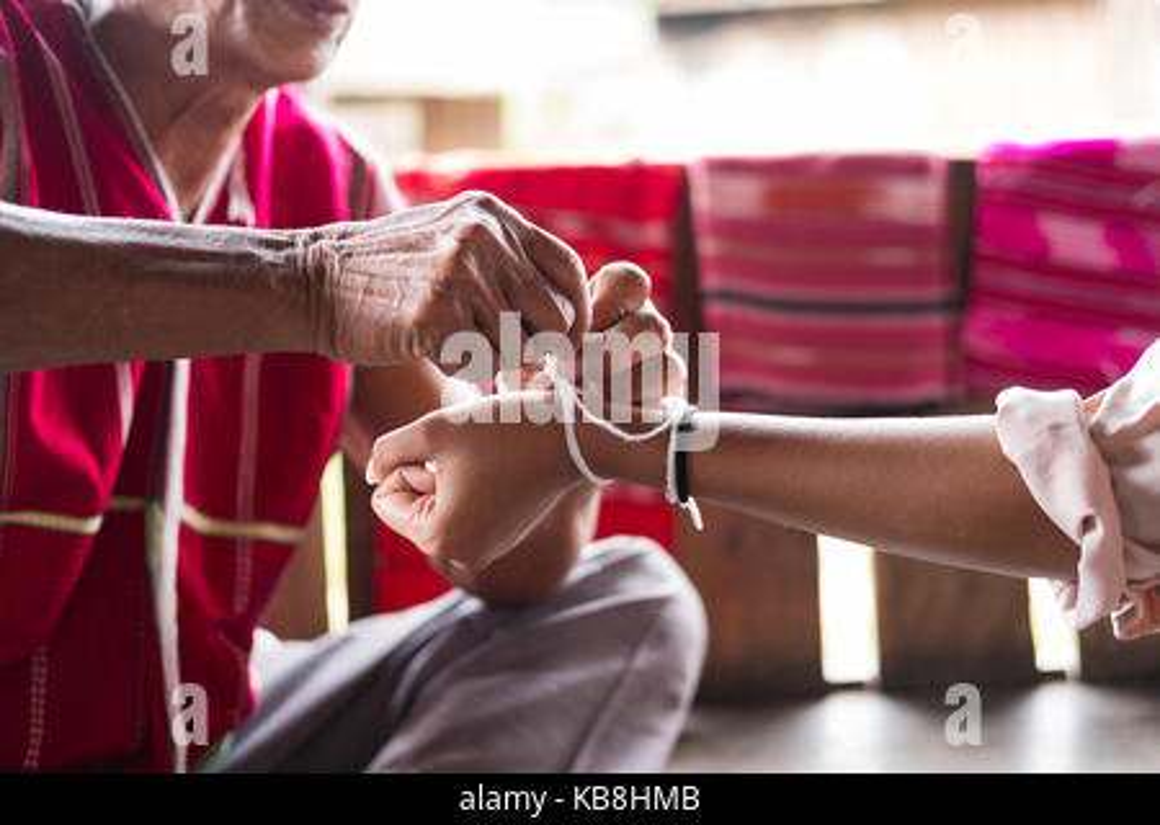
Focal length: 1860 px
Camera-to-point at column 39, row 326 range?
66.3 centimeters
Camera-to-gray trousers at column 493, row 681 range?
96.0 centimeters
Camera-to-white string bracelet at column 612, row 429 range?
70.6 centimeters
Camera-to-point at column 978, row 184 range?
104.5 centimeters
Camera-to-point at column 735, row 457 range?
69.5 centimeters
